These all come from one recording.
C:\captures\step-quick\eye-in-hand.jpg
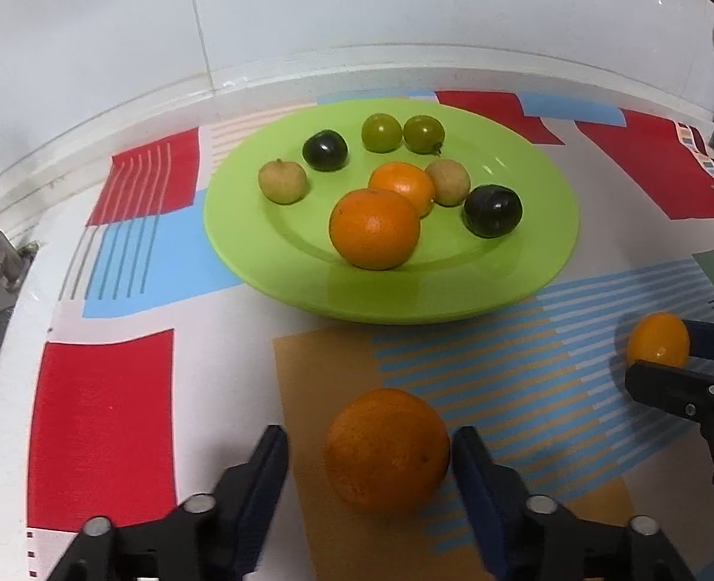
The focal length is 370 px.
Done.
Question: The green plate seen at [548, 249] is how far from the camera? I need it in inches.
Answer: 6.5 in

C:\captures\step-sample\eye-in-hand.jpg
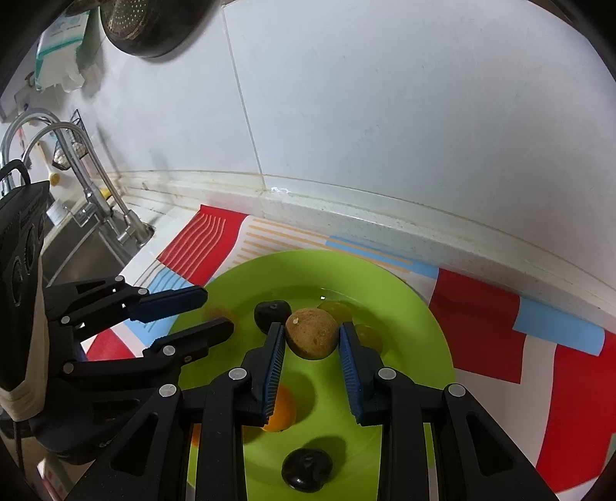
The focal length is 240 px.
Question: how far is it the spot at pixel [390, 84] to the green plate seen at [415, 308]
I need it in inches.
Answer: 6.1 in

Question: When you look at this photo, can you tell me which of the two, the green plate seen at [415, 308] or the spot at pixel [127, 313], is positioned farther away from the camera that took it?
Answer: the green plate seen at [415, 308]

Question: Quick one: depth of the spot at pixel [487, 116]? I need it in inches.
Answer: 3.7 in

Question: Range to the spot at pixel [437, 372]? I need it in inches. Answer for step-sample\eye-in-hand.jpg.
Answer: 5.1 in

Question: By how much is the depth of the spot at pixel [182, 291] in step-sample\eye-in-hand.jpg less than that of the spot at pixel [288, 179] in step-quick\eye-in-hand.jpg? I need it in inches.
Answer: 2.0 in

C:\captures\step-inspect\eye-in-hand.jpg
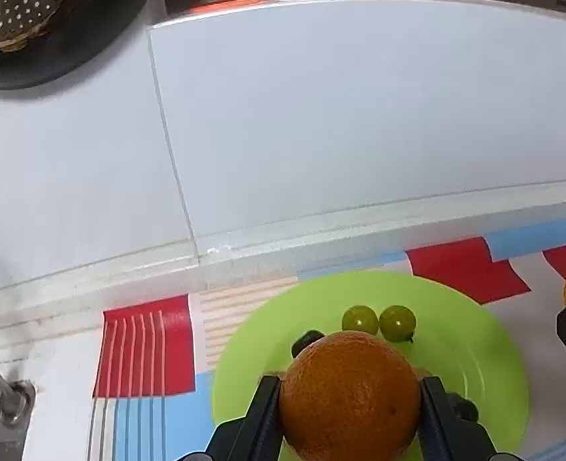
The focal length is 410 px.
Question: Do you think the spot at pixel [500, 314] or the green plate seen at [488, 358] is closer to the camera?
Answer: the green plate seen at [488, 358]

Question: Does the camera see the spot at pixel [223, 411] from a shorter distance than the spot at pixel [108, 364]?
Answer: yes

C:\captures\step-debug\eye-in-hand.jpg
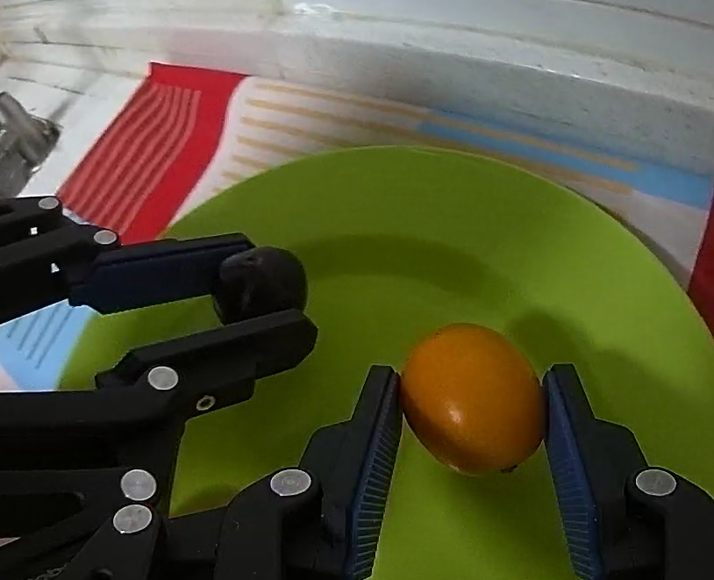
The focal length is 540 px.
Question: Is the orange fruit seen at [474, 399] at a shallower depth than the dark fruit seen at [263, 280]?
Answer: yes

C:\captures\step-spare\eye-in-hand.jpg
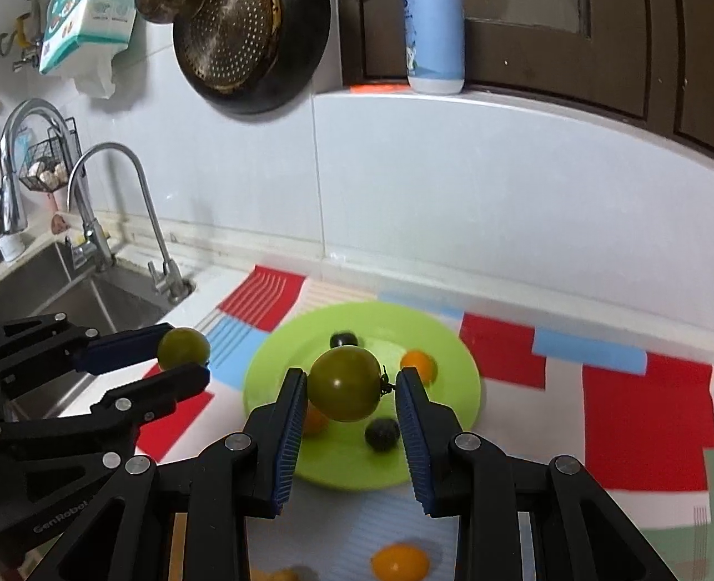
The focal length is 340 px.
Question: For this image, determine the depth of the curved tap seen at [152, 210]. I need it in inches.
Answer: 15.6 in

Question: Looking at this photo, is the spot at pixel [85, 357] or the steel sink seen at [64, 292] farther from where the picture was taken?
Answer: the steel sink seen at [64, 292]

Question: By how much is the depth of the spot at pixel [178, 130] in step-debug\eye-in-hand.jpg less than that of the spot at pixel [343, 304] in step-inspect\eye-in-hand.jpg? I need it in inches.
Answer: 3.0 in

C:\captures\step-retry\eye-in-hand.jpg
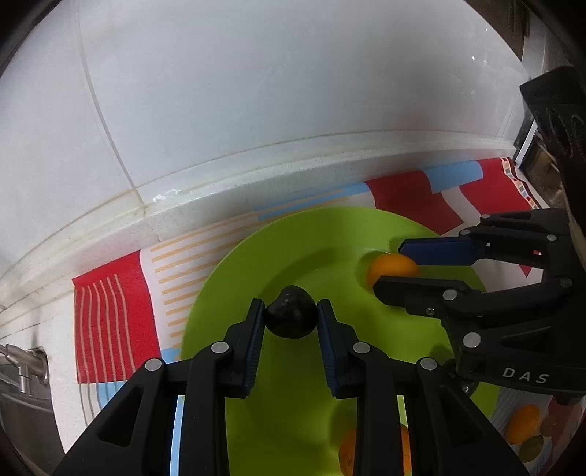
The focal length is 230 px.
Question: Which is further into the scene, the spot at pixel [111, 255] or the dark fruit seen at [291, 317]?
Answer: the spot at pixel [111, 255]

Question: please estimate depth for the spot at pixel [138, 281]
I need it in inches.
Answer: 5.7 in

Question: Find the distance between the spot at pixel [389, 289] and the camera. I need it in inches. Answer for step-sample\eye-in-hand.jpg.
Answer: 6.9 in

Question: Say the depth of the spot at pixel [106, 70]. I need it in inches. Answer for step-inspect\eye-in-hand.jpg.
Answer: 10.7 in

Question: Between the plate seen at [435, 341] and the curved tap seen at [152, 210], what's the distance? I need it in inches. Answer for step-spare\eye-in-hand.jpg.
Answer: 15.6 in

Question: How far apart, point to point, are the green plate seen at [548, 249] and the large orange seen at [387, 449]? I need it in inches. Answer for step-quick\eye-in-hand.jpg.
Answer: 5.1 in

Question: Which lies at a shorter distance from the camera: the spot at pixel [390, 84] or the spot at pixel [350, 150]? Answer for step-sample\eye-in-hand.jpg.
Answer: the spot at pixel [390, 84]

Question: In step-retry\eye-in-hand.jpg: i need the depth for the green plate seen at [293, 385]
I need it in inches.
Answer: 4.4 in

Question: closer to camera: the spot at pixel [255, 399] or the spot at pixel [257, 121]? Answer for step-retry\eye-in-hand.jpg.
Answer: the spot at pixel [255, 399]

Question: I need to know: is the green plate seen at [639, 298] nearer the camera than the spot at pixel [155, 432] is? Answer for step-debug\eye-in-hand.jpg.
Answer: no

